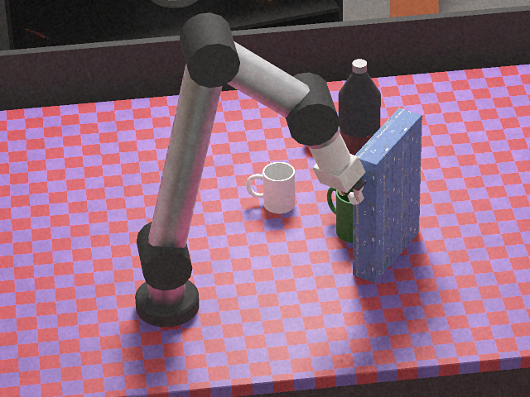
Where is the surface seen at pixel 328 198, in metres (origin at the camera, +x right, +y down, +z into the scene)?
(0.131, -0.001, 4.538)

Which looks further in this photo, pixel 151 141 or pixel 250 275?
pixel 151 141

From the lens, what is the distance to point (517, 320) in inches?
169.39

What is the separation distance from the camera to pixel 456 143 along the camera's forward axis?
4772 millimetres

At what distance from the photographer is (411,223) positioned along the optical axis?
447.8cm

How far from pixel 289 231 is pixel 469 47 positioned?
768 mm

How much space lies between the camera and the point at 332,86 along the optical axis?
16.258 feet

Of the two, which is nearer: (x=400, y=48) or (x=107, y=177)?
(x=107, y=177)

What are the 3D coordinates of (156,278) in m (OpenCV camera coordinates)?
(-0.209, 0.155, 4.239)

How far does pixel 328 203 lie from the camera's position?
454.7 centimetres

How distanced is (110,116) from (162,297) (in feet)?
2.346

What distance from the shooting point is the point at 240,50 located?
4001 mm

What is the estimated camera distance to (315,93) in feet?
13.358

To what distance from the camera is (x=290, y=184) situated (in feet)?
14.944

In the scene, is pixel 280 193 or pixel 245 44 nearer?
pixel 280 193

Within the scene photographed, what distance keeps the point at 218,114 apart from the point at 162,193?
74.2cm

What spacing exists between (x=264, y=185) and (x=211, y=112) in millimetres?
542
